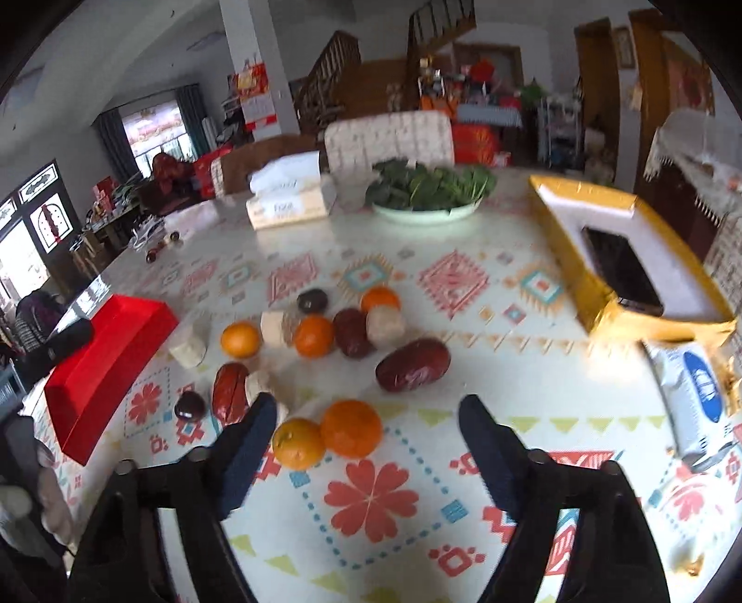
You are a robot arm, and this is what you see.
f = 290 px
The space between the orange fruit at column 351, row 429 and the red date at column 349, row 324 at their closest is 4.9 cm.
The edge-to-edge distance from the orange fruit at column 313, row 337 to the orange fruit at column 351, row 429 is 5.7 cm.
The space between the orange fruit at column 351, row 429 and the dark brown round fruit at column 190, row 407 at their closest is 11.3 cm.
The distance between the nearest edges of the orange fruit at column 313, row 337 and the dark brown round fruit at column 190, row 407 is 9.2 cm.
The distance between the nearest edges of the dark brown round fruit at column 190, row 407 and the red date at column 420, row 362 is 14.3 cm.
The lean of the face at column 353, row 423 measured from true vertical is 75°.
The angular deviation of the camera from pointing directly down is 50°.
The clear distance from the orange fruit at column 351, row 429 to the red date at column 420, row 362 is 2.1 cm.
